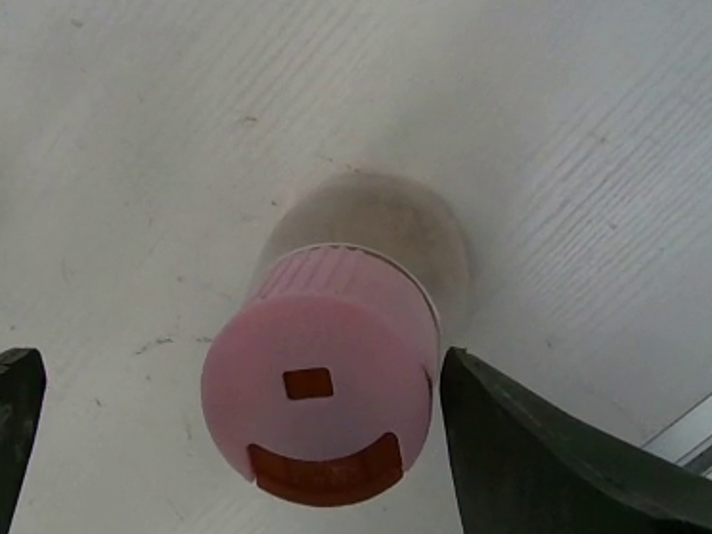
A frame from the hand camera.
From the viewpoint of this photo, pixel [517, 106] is 23.2 centimeters away.
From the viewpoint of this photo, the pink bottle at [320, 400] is 14.3 centimeters away.
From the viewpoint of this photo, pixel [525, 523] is 10.5 centimeters away.
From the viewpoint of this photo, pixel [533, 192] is 23.7 centimeters away.
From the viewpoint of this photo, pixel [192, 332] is 26.3 centimeters away.
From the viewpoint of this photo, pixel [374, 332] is 13.9 centimeters away.
